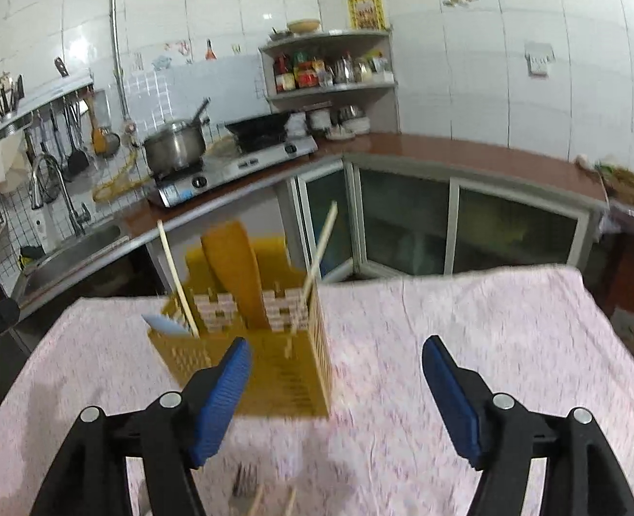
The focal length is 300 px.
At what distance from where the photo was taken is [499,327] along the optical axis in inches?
12.84

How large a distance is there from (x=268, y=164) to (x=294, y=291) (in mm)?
945

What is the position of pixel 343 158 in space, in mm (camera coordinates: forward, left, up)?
(1306, -116, 453)

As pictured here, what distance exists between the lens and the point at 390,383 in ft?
0.975

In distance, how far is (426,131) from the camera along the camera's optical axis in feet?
4.954

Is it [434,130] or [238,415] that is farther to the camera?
[434,130]

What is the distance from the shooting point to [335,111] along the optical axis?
1.723m

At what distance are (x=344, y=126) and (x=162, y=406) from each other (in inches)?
71.07

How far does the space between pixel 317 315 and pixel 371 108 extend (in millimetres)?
1747

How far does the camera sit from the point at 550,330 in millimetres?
298

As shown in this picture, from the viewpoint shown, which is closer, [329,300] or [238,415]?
[238,415]

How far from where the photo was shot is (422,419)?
0.824ft

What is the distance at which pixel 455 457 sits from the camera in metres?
0.208

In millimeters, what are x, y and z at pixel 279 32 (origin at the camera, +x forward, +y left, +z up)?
(1320, 231, 1260)

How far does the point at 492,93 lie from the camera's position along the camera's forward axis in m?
1.118

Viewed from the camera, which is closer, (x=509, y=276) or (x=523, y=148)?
(x=509, y=276)

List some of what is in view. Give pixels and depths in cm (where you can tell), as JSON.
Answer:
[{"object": "fork", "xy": [242, 485], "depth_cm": 21.5}, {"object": "grey-blue spoon", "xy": [164, 323], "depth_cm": 23.3}, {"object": "yellow slotted utensil holder", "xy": [256, 369]}, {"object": "wooden spatula", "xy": [234, 273], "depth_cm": 26.9}]

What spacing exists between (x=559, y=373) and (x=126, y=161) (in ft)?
5.221
